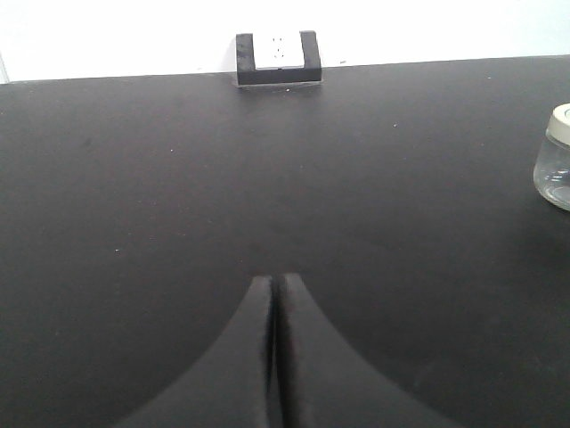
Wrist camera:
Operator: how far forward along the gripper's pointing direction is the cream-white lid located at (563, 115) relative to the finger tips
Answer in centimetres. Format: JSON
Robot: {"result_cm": 27.8}
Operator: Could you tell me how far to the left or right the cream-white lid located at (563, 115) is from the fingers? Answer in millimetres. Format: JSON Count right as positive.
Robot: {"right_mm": 255}
